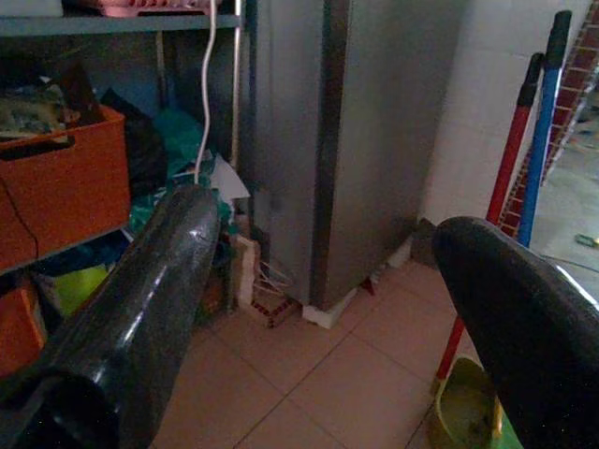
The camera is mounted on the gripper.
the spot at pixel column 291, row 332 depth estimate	44 inches
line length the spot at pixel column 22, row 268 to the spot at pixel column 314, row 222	23 inches
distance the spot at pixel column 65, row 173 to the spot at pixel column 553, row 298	27 inches
